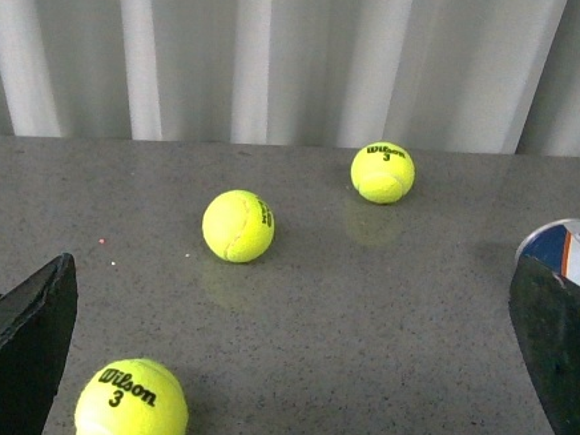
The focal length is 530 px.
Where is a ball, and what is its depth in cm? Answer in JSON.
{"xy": [132, 407], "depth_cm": 30.7}
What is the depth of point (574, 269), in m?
0.39
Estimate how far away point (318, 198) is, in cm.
61.1
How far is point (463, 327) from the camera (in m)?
0.45
